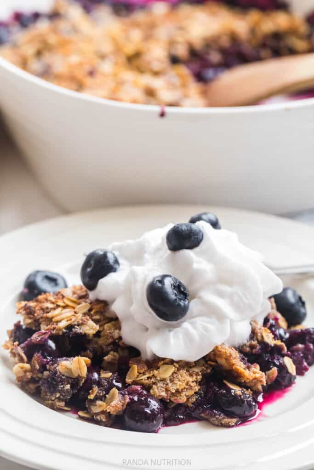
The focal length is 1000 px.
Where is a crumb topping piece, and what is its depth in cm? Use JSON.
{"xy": [65, 312], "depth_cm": 36.7}
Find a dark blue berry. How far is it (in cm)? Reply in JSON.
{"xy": [142, 411], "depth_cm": 33.9}
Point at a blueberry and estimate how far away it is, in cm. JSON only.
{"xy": [168, 297], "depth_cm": 34.9}
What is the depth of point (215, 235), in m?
0.38
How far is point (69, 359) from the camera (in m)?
0.35
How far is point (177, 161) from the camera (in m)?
0.45
